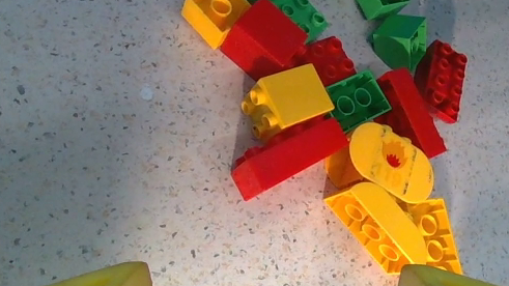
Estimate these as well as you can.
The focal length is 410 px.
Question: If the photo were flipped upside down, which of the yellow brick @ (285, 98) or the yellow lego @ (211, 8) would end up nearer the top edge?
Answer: the yellow brick

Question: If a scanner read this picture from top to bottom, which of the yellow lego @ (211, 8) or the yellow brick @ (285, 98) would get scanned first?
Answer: the yellow lego

